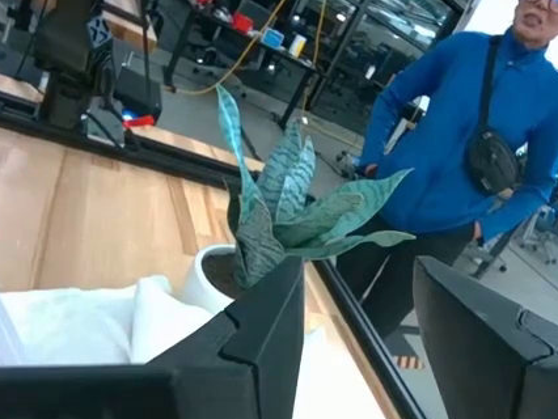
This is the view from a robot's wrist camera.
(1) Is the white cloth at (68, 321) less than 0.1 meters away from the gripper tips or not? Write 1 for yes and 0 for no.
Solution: 0
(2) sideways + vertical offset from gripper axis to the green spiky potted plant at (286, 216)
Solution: Left by 4.9 centimeters, down by 8.7 centimeters.
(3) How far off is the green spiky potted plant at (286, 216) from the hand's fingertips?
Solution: Approximately 26.6 centimeters.
